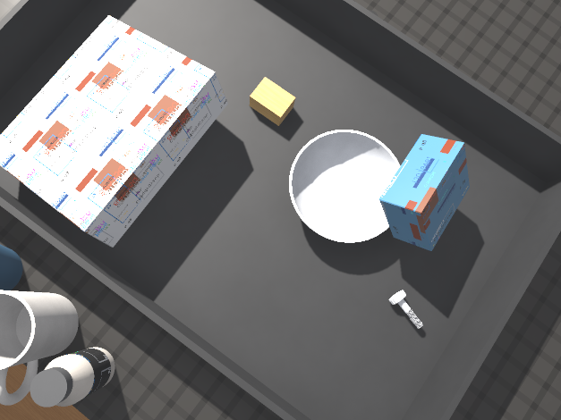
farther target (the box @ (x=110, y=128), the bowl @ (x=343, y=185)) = The bowl
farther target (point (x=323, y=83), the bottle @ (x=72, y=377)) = Point (x=323, y=83)
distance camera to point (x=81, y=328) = 0.480 m
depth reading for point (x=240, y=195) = 0.522 m
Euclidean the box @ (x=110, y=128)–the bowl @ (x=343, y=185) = 0.264 m
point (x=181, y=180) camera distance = 0.520 m
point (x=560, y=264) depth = 0.541 m
